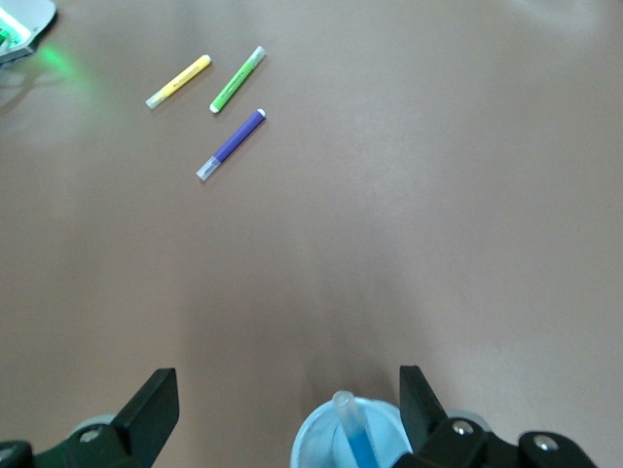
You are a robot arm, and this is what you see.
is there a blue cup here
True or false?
true
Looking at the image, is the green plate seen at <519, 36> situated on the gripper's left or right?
can't see any green plate
